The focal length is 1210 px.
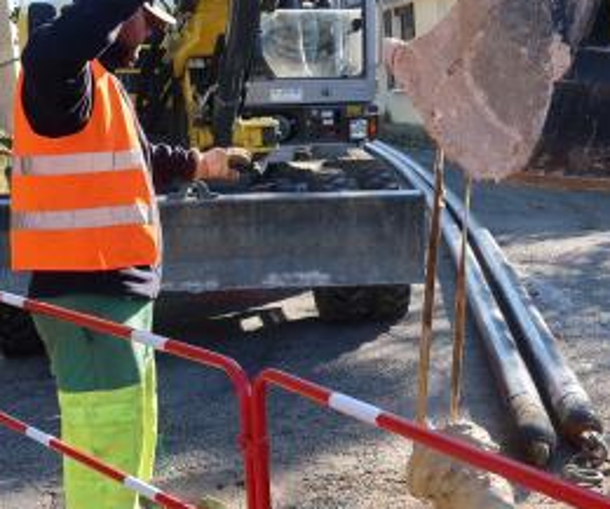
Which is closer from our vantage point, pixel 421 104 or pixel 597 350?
pixel 421 104

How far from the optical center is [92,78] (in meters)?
4.04

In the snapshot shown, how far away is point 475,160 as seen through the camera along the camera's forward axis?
3253 mm

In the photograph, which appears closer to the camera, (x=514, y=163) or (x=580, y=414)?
(x=514, y=163)

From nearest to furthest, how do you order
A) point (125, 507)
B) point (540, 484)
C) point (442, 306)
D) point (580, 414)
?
point (540, 484)
point (125, 507)
point (580, 414)
point (442, 306)

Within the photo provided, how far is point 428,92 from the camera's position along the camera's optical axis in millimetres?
3408

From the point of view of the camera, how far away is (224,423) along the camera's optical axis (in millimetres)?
6438

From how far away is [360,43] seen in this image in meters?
10.6

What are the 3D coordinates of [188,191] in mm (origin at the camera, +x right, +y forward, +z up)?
(-730, 7852, 400)

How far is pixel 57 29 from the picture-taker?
3.69 metres

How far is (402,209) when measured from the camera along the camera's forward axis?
7557 mm

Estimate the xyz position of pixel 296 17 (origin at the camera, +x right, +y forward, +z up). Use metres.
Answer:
(-0.06, 10.30, 1.98)

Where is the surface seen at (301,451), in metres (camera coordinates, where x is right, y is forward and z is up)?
(-0.02, 5.80, -0.95)

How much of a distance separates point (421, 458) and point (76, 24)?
1.69 meters

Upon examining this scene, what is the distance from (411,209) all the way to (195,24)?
221 cm

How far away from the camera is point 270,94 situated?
1006 cm

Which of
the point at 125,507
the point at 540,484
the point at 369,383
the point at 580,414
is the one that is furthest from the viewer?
the point at 369,383

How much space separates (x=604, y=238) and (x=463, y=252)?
894 cm

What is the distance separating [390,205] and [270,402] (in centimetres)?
160

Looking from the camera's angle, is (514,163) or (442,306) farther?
(442,306)

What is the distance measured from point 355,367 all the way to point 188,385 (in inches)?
39.2

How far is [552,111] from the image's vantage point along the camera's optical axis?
297cm

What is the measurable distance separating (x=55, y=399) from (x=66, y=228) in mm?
3110
